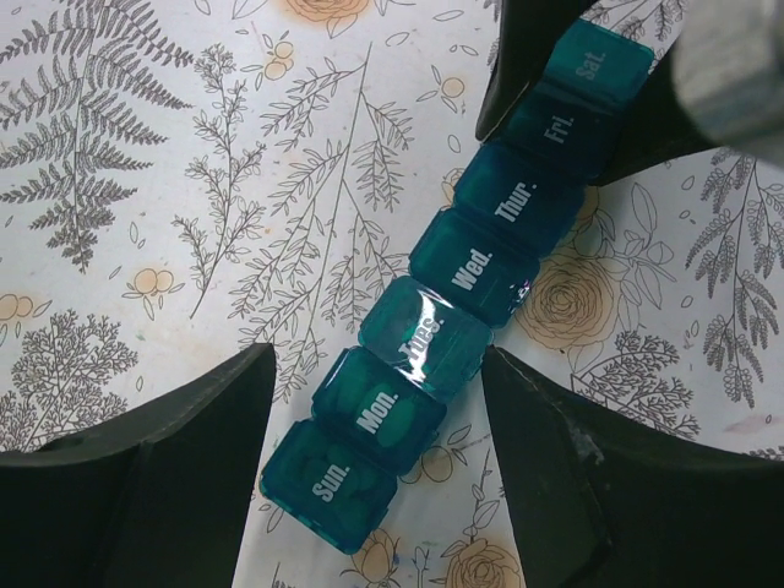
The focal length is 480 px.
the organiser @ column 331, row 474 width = 40mm
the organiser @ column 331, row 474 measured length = 199mm
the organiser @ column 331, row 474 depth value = 149mm
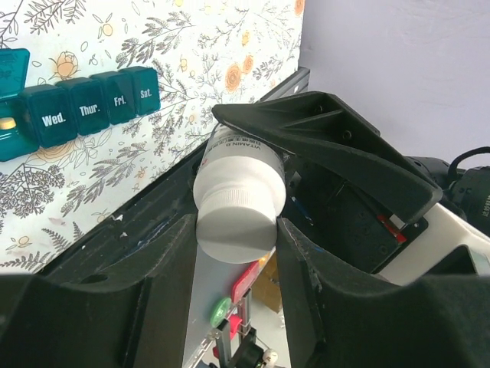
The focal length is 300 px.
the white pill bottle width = 49mm
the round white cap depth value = 138mm
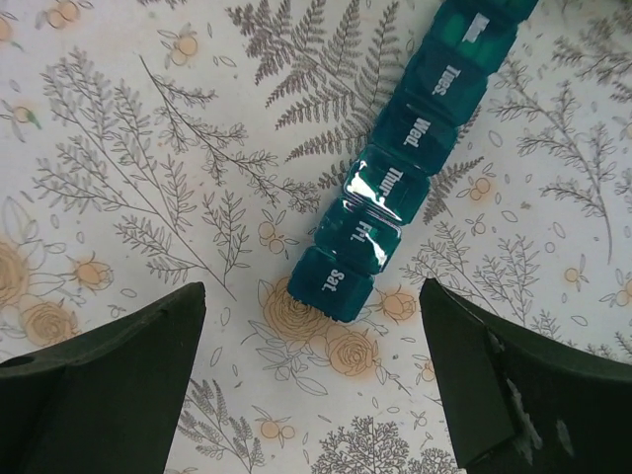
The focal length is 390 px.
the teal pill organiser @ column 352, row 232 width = 39mm
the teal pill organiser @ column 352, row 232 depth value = 194mm
